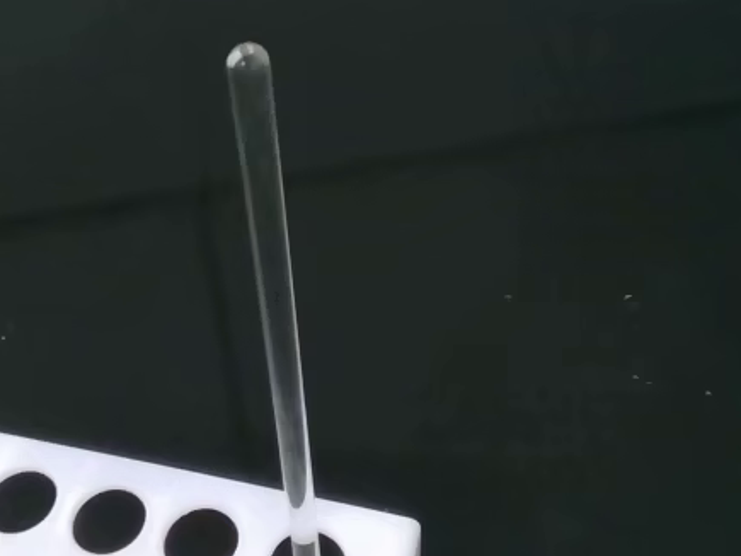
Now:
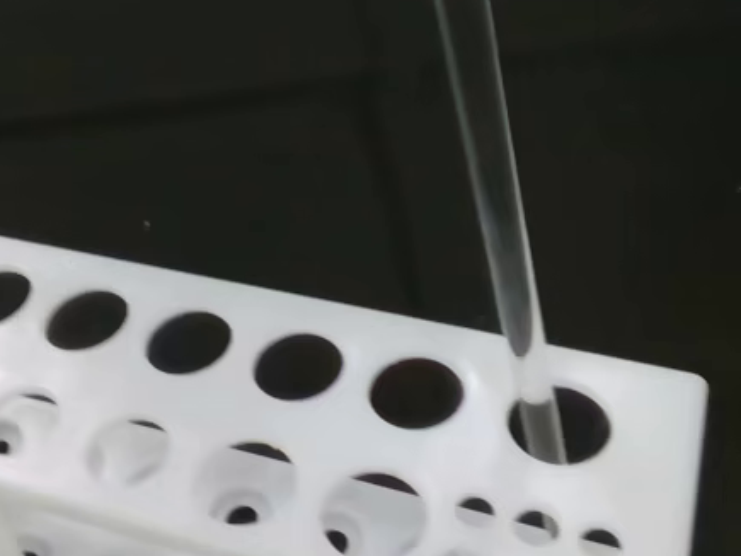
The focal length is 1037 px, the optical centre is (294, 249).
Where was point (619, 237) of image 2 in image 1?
[413, 345]
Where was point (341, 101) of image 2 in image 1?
[185, 215]
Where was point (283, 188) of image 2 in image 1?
[131, 302]
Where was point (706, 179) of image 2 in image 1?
[487, 289]
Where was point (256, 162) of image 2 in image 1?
[108, 277]
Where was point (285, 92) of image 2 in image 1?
[136, 207]
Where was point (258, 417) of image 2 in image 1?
out of view
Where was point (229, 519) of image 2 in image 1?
out of view
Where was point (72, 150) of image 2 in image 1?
out of view
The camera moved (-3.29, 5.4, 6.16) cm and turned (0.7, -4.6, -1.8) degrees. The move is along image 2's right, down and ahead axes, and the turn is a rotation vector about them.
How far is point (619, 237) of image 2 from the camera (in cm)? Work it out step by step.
In image 1: (413, 345)
Lens distortion: small
Without the rotation = (413, 345) rotated by (-0.7, 4.6, 1.8) degrees = (495, 364)
Shift in y = 364 - 237 = 127 px
Pixels from centre = 364 - 249 = 115 px
Depth = (focal length · move down - pixels from centre · move ahead) / shift = (1037 · 5.4 - 115 · 6.16) / 127 = (5599.8 - 708.4) / 127 = 4891.4 / 127 = 38.5 cm
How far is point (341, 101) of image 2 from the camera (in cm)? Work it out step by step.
In image 1: (185, 215)
Lens distortion: small
Without the rotation = (185, 215) rotated by (-0.7, 4.6, 1.8) degrees = (270, 226)
Shift in y = 226 - 101 = 125 px
Pixels from centre = 226 - 249 = -23 px
Depth = (focal length · move down - pixels from centre · move ahead) / shift = (1037 · 5.4 - (-23) · 6.16) / 125 = (5599.8 - (-141.68)) / 125 = 5741.48 / 125 = 45.9 cm
